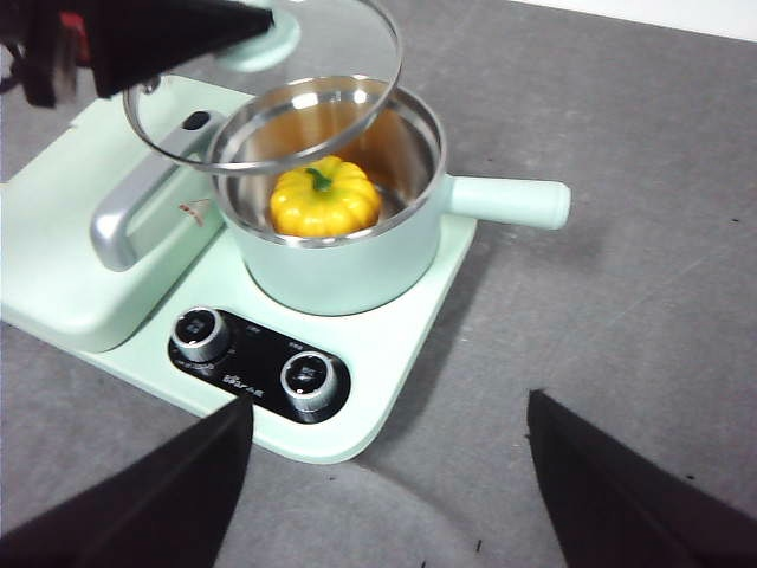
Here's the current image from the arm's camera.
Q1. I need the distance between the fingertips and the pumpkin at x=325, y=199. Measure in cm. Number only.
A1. 26.9

